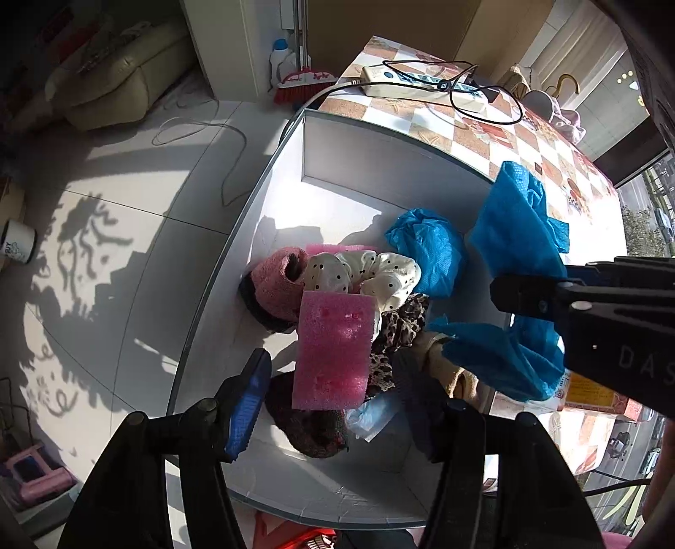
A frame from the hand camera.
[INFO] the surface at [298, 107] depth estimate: 91.7 cm
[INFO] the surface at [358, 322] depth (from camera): 13.7 cm
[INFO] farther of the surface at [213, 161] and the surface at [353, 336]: The surface at [213, 161]
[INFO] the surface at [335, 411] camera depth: 16.9 cm
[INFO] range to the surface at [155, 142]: 90.2 cm
